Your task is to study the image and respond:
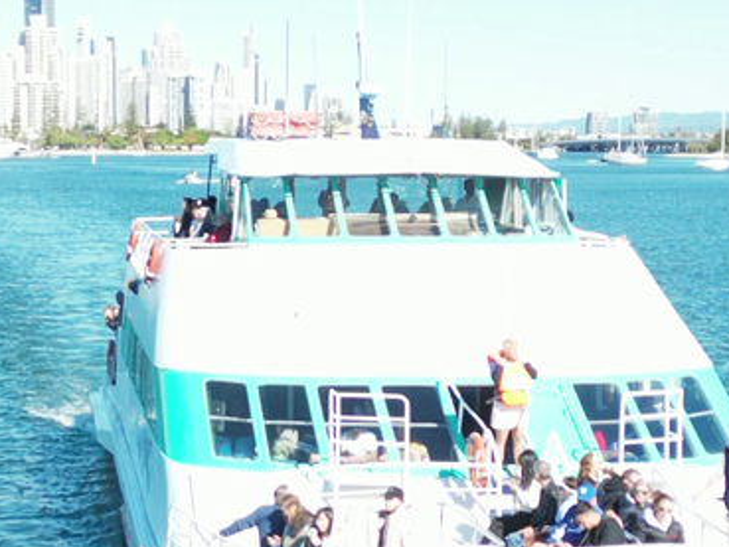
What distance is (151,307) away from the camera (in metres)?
18.7

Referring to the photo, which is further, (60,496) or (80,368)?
(80,368)

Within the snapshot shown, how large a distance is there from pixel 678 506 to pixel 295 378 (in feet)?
14.3

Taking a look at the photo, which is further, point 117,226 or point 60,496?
point 117,226

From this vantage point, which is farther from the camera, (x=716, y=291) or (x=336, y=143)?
(x=716, y=291)

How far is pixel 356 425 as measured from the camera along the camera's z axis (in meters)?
15.9

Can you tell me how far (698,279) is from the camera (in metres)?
56.6

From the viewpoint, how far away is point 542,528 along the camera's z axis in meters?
13.6

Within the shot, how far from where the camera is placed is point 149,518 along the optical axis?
16617 mm

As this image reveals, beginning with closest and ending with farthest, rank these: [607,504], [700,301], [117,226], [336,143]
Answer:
[607,504] < [336,143] < [700,301] < [117,226]

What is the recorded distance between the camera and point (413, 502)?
590 inches

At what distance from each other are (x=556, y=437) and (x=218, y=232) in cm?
569

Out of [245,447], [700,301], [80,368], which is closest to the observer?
[245,447]

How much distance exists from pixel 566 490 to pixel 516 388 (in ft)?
5.70

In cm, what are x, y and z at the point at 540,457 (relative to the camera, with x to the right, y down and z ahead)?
(195, 205, 1575)

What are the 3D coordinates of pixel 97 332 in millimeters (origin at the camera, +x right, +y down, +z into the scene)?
(-7812, 1729, 40265)

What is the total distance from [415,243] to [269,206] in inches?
94.6

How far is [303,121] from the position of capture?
86.5ft

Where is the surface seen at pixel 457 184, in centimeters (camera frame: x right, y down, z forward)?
(124, -120, 1912)

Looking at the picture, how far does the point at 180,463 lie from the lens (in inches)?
602

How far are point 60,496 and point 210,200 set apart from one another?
6.07 meters

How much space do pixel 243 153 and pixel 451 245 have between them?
3.28 meters

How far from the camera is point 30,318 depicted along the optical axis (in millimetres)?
42703
